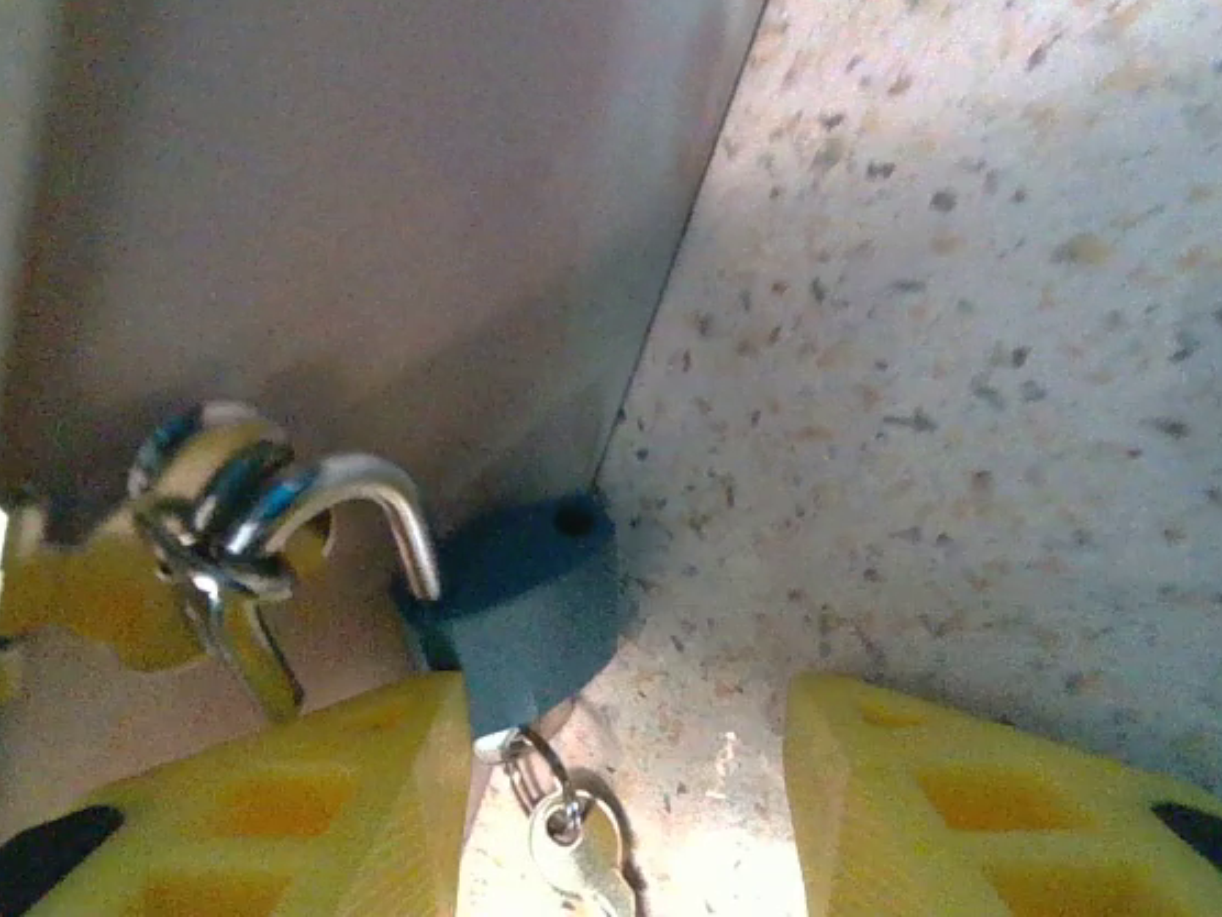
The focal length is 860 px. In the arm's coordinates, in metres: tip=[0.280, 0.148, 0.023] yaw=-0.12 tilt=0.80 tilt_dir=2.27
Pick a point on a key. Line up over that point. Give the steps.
Key: pixel (572, 858)
Going straight down, the gripper lands at: (701, 686)
Offset right in the image ≈ -0.021 m
Offset up in the image ≈ -0.027 m
Image right, in the arm's axes = (cos(yaw), sin(yaw)) = (cos(-0.12), sin(-0.12)) = (0.993, -0.120)
Image up, in the arm's axes = (-sin(yaw), cos(yaw)) = (0.120, 0.993)
Move = offset right * image right + offset up * image up = -0.021 * (0.993, -0.120) + (-0.027) * (0.120, 0.993) = (-0.024, -0.024) m
Target = tip + move = (0.280, 0.148) + (-0.024, -0.024) = (0.256, 0.124) m
Distance to move = sqrt((-0.024)^2 + (-0.024)^2) = 0.034 m
Lined up already (within 0.02 m)? 0.034 >= 0.02, so no
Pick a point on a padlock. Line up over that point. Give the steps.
Padlock: pixel (528, 599)
Going straight down, the gripper lands at: (701, 686)
Offset right in the image ≈ -0.008 m
Offset up in the image ≈ 0.013 m
Image right, in the arm's axes = (cos(yaw), sin(yaw)) = (cos(-0.12), sin(-0.12)) = (0.993, -0.120)
Image up, in the arm's axes = (-sin(yaw), cos(yaw)) = (0.120, 0.993)
Move = offset right * image right + offset up * image up = -0.008 * (0.993, -0.120) + 0.013 * (0.120, 0.993) = (-0.006, 0.014) m
Target = tip + move = (0.280, 0.148) + (-0.006, 0.014) = (0.274, 0.162) m
Distance to move = sqrt((-0.006)^2 + 0.014^2) = 0.015 m
Lined up already (within 0.02 m)? 0.015 < 0.02, so yes
